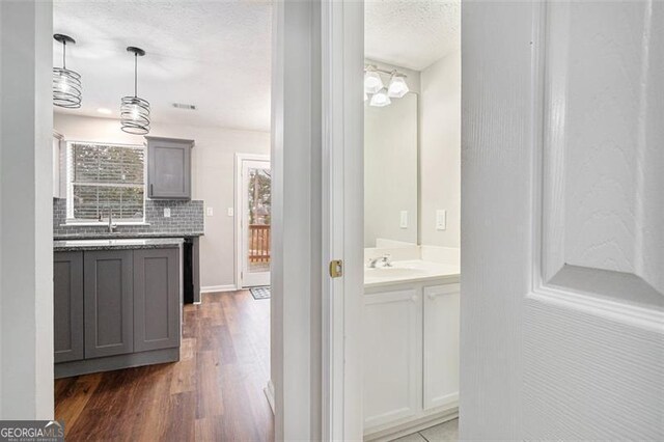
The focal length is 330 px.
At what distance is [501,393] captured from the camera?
0.39m

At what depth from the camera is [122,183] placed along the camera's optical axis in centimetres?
471

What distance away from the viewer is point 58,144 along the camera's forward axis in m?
4.34

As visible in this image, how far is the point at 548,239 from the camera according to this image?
347 mm

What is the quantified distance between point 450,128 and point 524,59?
204 centimetres

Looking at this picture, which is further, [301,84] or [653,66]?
[301,84]

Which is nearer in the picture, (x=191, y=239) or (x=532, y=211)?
(x=532, y=211)

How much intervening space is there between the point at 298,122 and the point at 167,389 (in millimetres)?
2085

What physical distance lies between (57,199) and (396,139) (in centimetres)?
449

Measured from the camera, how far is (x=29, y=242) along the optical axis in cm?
107

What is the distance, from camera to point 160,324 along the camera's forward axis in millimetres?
2607

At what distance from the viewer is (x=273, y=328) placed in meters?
1.95

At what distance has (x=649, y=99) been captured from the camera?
27 cm

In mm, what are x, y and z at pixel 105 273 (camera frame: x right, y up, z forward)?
(-1691, -391, 2430)

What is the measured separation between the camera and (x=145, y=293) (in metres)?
2.55

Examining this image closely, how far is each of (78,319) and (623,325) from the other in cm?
302

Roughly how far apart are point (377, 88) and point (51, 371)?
230 cm

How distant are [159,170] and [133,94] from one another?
1.04 m

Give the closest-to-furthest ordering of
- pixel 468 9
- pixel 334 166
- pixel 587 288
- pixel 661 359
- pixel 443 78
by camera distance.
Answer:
pixel 661 359, pixel 587 288, pixel 468 9, pixel 334 166, pixel 443 78

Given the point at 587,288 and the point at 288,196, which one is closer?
the point at 587,288

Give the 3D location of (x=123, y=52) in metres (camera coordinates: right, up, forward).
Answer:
(-1.78, 1.44, 2.79)

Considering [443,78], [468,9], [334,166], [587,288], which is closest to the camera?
[587,288]

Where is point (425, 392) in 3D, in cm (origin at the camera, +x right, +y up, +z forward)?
(51, -93, 176)
